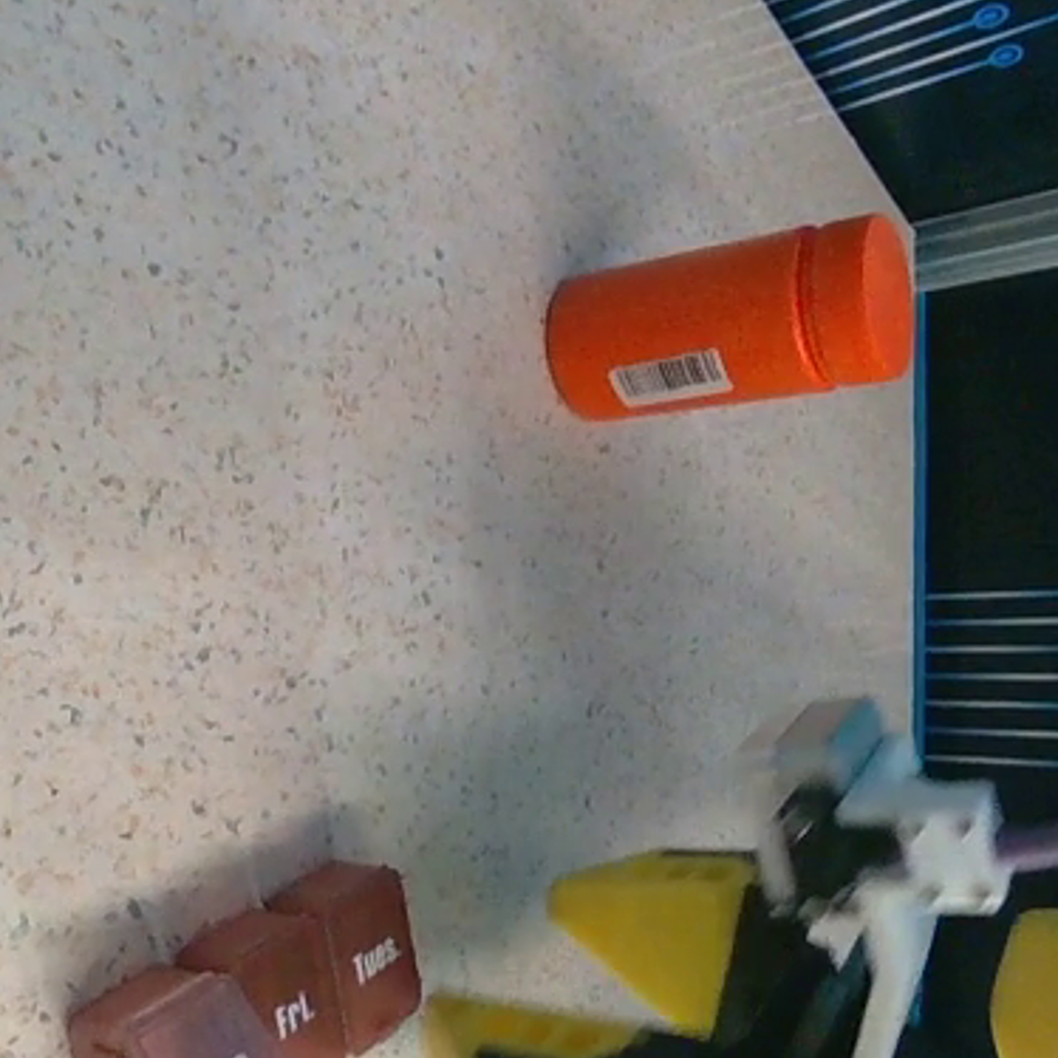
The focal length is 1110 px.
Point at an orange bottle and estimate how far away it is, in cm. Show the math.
Location: (782, 315)
Opposite edges: (550, 354), (913, 291)
Apparent span = sqrt((913 - 550)^2 + (354 - 291)^2) = 368 px
Physical span: about 11.6 cm
Distance = focal length * physical span / apparent span = 1110 * 11.6 / 368 = 35.0 cm
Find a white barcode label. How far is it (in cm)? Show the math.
Location: (688, 377)
Opposite edges: (616, 390), (722, 369)
Apparent span = sqrt((722 - 616)^2 + (390 - 369)^2) = 108 px
Physical span: about 3.7 cm
Distance = focal length * physical span / apparent span = 1110 * 3.7 / 108 = 38.0 cm
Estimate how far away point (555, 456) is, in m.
0.383
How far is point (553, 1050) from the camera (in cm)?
24.3
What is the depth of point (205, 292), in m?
0.265
